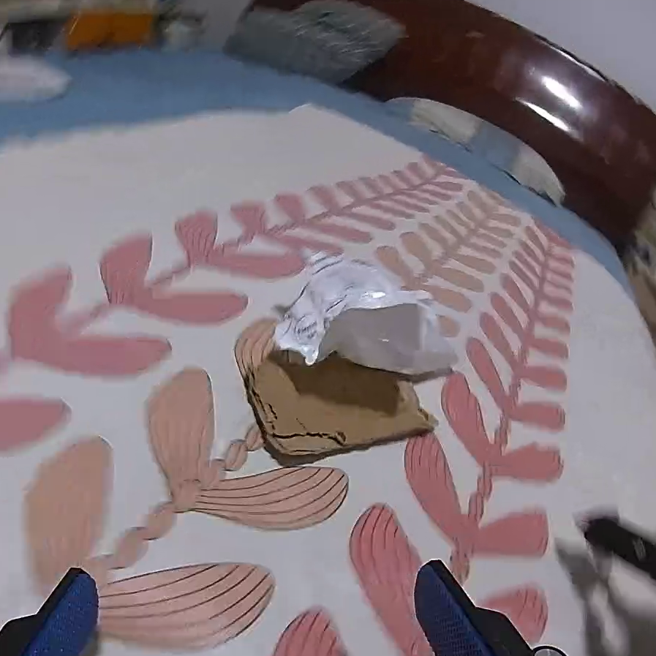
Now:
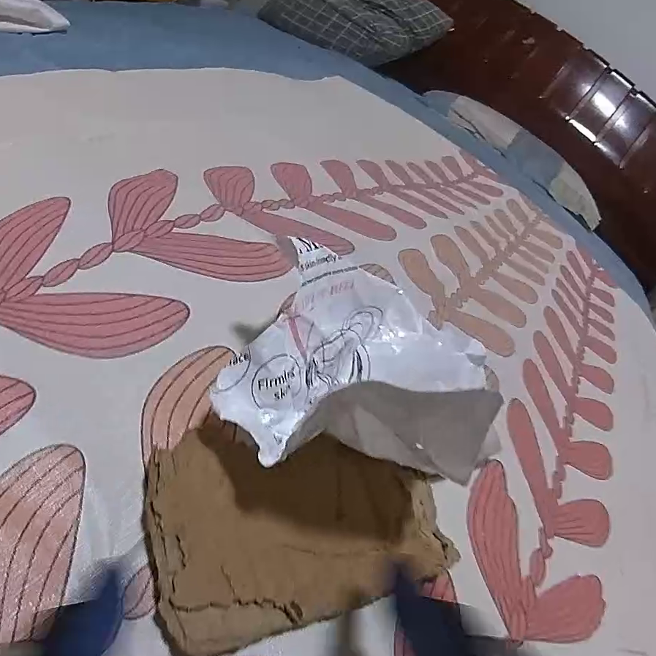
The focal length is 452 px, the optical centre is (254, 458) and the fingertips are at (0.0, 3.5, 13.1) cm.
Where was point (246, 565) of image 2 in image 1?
[309, 418]
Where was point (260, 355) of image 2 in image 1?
[296, 314]
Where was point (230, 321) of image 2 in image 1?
[272, 304]
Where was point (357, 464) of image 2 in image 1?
[362, 373]
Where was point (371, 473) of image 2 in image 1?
[371, 378]
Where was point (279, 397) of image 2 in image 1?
[310, 337]
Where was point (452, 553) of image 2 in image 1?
[432, 421]
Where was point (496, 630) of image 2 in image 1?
[472, 468]
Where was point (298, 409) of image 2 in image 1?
[324, 341]
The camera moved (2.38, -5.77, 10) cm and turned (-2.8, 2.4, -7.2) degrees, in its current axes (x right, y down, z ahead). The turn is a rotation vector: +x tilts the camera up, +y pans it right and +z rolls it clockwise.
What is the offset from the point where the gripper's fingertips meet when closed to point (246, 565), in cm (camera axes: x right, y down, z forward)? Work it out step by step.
In image 1: (309, 418)
Lens distortion: small
Corrected for the turn = (309, 418) rotated by (2.8, -2.4, 7.2) degrees = (296, 402)
Parallax in y = 402 - 565 = -163 px
Pixels from centre = 402 - 458 = -56 px
Depth = (focal length * move down - pixels from centre * move ahead) / parallax = (452 * (-5.77) - (-56) * 10) / (-163) = (-2608.04 - (-560)) / (-163) = -2048.04 / (-163) = 12.6 cm
Right of the camera = (x - centre x) * depth / focal length = (246 - 254) * 12.6 / 452 = -0.2 cm
Down from the camera = (y - centre y) * depth / focal length = (565 - 458) * 12.6 / 452 = 3.0 cm
Offset = (right, down, depth) - fingertips = (-0.2, 3.0, 12.6) - (0.0, 3.5, 13.1) = (-0.2, -0.5, -0.5) cm
Between the fingers? yes
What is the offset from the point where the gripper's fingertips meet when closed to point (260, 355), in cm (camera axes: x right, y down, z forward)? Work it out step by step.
In image 1: (296, 314)
Lens distortion: too large to triangulate
Estimated depth: about 15.6 cm
Right of the camera = (x - centre x) * depth / focal length = (260 - 254) * 15.6 / 452 = 0.2 cm
Down from the camera = (y - centre y) * depth / focal length = (355 - 458) * 15.6 / 452 = -3.6 cm
Offset = (right, down, depth) - fingertips = (0.2, -3.6, 15.6) - (0.0, 3.5, 13.1) = (0.2, -7.1, 2.5) cm
Between the fingers? no
